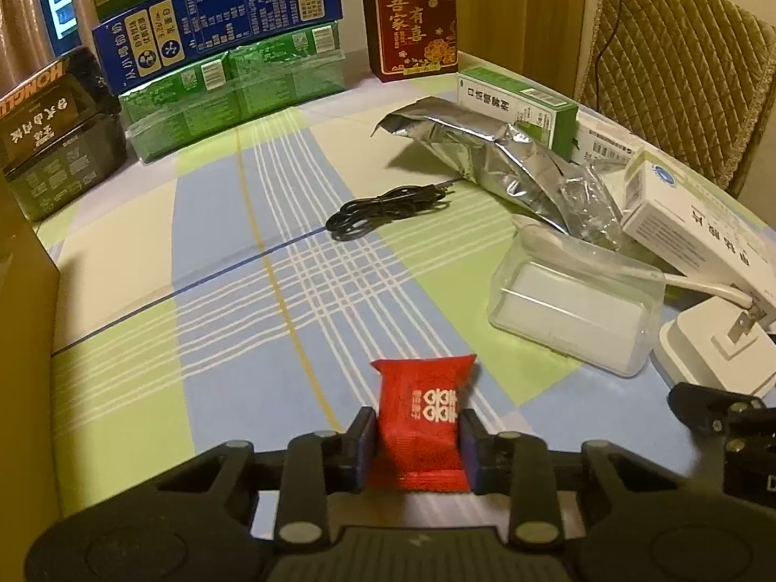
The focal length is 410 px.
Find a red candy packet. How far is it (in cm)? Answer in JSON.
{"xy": [417, 457], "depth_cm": 14.1}
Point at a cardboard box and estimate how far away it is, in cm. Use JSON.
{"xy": [531, 107], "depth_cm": 27.7}
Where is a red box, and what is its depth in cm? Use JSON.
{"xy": [408, 9], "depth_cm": 37.2}
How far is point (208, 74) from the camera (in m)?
0.335
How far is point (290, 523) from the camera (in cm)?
6.3
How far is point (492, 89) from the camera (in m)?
0.297
